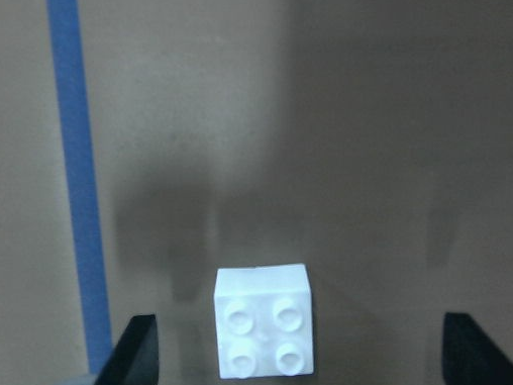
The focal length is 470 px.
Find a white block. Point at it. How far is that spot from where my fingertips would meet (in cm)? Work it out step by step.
Where the fingertips would meet: at (302, 319), depth ≈ 16.0 cm
White block: at (262, 303), depth ≈ 15.9 cm
Ahead = object depth − fingertip depth = 15.9 − 16.0 = -0.1 cm
Right of the fingertips ≈ -1.4 cm
Down from the fingertips ≈ -0.6 cm
Straight-line distance = √(ahead² + right² + down²) = √((-0.1)² + (-1.4)² + (-0.6)²) = 1.5 cm
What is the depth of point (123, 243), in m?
0.17
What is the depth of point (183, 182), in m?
0.17
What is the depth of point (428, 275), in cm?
17.8
